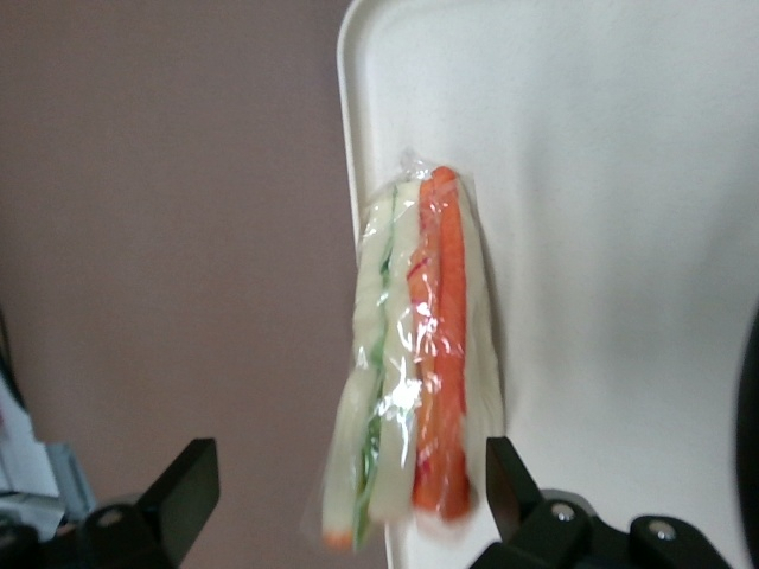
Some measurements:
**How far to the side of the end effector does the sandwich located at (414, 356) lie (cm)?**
2.1 centimetres right

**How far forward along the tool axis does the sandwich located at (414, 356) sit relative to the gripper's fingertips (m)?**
approximately 0.026 metres

